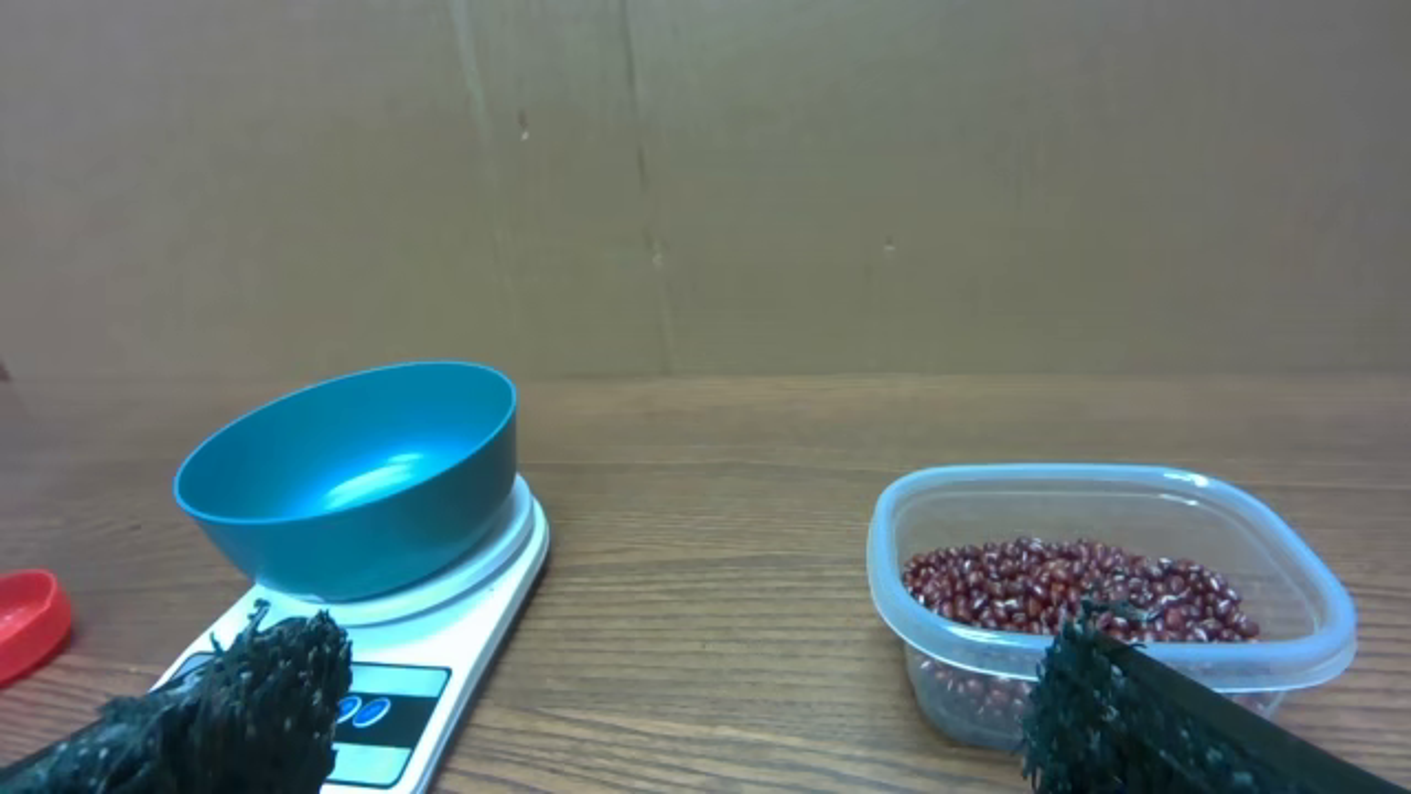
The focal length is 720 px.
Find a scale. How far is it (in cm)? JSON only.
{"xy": [428, 629], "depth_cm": 34.4}
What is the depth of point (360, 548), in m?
0.316
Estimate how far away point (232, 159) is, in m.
0.651
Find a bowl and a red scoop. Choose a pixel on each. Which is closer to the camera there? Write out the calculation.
Bowl: pixel (413, 431), depth ≈ 44.6 cm
Red scoop: pixel (36, 614), depth ≈ 37.5 cm
Compare the depths: 37.5 < 44.6
Answer: red scoop
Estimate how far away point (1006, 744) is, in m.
0.274
